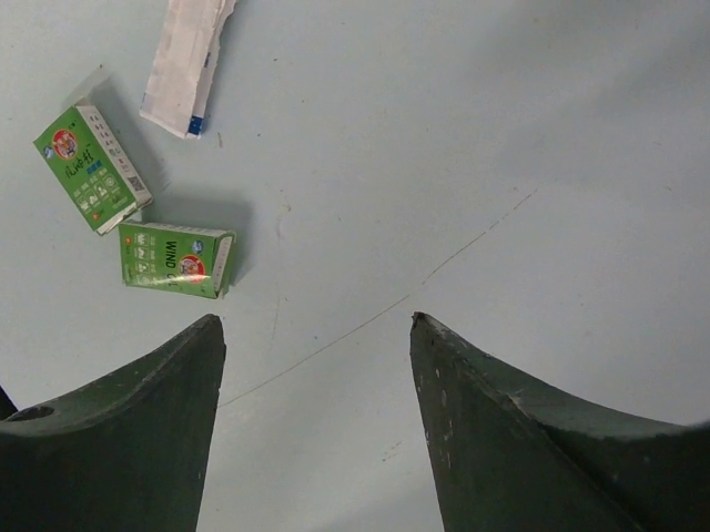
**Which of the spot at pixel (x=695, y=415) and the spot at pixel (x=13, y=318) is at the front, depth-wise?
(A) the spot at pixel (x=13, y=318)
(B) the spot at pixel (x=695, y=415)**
(B)

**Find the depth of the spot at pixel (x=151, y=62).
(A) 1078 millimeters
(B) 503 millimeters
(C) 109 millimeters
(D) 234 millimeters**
(D)

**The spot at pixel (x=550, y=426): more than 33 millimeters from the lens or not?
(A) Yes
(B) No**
(A)

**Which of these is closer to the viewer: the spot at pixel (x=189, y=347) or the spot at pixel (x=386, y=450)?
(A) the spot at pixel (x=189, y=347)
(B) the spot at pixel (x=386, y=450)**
(A)

